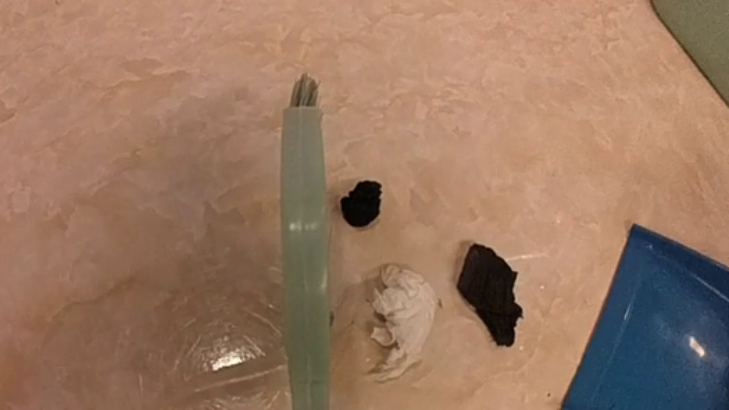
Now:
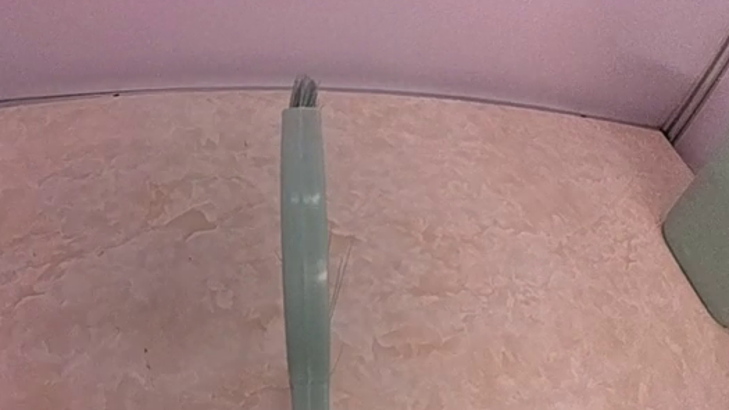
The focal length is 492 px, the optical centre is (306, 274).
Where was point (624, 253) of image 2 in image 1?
[598, 30]
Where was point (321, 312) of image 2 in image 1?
moved
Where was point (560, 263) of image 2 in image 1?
[500, 49]
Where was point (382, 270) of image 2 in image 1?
[221, 105]
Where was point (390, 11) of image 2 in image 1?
out of view
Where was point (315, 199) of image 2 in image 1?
moved
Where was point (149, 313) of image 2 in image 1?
out of view
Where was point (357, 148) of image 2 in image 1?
out of view
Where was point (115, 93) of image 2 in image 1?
out of view
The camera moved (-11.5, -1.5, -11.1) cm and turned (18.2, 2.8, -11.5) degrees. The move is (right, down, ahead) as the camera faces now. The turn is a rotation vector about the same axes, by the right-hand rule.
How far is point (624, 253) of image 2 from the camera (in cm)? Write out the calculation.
Same point in image 1: (598, 30)
Lens distortion: too large to triangulate
Estimated depth ≈ 47.2 cm
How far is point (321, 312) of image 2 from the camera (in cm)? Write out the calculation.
Same point in image 1: it moved, so can't triangulate
Estimated depth ≈ 10.5 cm
